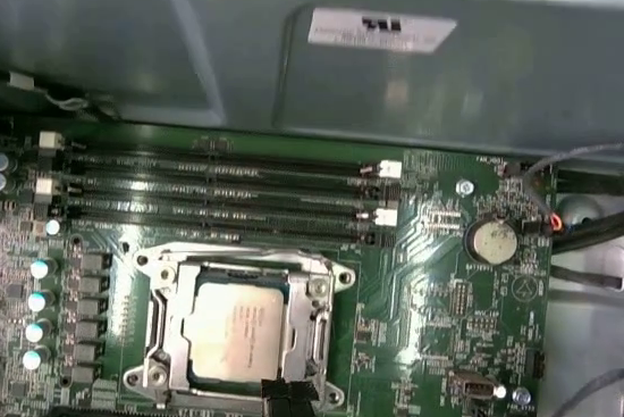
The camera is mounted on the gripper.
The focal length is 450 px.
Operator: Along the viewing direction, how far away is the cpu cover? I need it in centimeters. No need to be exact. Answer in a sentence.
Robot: Its depth is about 20 centimeters.
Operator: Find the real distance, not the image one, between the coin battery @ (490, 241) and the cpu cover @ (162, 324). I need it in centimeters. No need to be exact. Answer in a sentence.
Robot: I get 15 centimeters.
